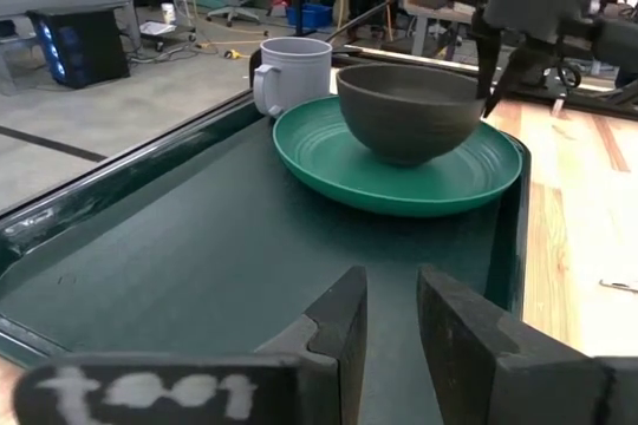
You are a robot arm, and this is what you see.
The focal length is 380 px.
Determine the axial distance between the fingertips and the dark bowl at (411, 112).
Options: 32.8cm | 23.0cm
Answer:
23.0cm
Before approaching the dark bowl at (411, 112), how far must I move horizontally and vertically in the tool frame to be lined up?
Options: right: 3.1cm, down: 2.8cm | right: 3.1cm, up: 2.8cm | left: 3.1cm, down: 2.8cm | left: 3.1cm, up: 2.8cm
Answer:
right: 3.1cm, up: 2.8cm
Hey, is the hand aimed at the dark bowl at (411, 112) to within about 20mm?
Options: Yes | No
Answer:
No
